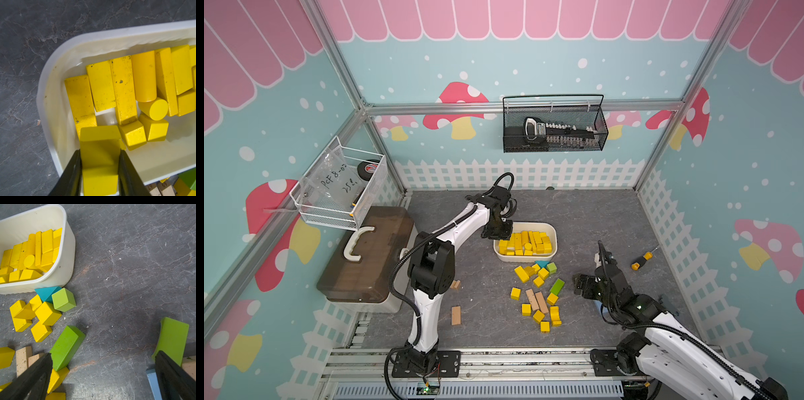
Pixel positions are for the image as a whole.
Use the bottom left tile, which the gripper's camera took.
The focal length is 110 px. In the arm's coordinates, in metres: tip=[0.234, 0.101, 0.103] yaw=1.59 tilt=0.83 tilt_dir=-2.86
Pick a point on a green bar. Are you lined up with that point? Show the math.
Green bar: pixel (66, 346)
Spot straight below the gripper: (118, 350)
Offset right in the image ≈ -0.079 m
Offset up in the image ≈ 0.006 m
Image right, in the arm's axes = (cos(yaw), sin(yaw)) = (cos(1.59), sin(1.59)) = (-0.019, 1.000)
Image up, in the arm's axes = (-sin(yaw), cos(yaw)) = (-1.000, -0.019)
Move = offset right × image right + offset up × image up = -0.079 × (-0.019, 1.000) + 0.006 × (-1.000, -0.019) = (-0.004, -0.079) m
Goal = tip + move = (0.234, 0.101) + (-0.004, -0.079) = (0.230, 0.022) m
Length of the move = √((-0.004)² + (-0.079)²) = 0.079 m
Lined up (within 0.02 m)? 0.079 ≥ 0.02, so no
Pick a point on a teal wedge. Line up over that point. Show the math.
Teal wedge: pixel (47, 293)
Spot straight below the gripper: (118, 350)
Offset right in the image ≈ -0.129 m
Offset up in the image ≈ 0.095 m
Image right, in the arm's axes = (cos(yaw), sin(yaw)) = (cos(1.59), sin(1.59)) = (-0.019, 1.000)
Image up, in the arm's axes = (-sin(yaw), cos(yaw)) = (-1.000, -0.019)
Move = offset right × image right + offset up × image up = -0.129 × (-0.019, 1.000) + 0.095 × (-1.000, -0.019) = (-0.093, -0.131) m
Goal = tip + move = (0.234, 0.101) + (-0.093, -0.131) = (0.141, -0.030) m
Length of the move = √((-0.093)² + (-0.131)²) = 0.161 m
Lined up to begin with (within 0.02 m)? 0.161 ≥ 0.02, so no
